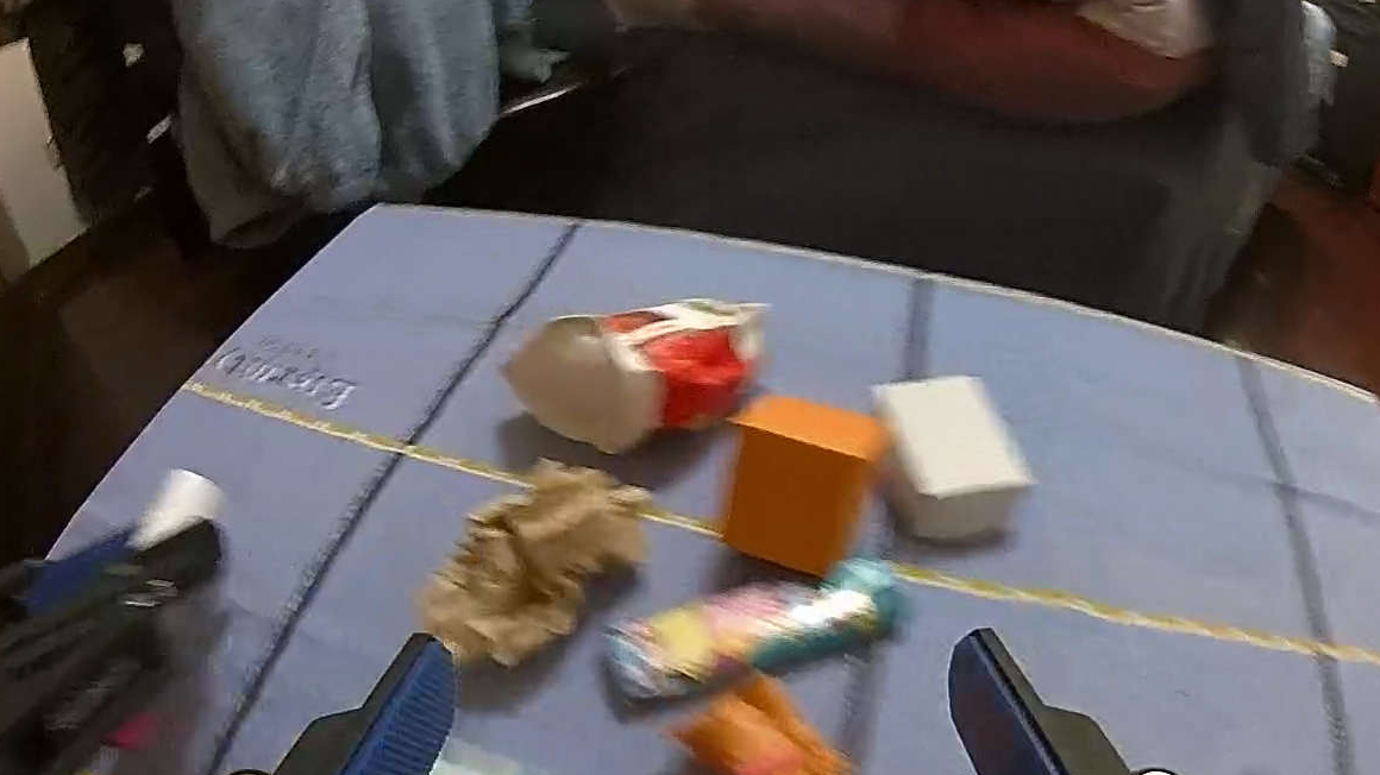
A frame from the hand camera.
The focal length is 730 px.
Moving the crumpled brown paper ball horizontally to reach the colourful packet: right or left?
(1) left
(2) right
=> (2) right
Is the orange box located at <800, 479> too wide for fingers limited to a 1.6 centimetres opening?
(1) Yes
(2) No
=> (1) Yes
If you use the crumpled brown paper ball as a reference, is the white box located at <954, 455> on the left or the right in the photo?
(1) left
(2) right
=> (2) right
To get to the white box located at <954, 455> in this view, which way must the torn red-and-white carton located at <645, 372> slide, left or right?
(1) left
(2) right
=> (2) right
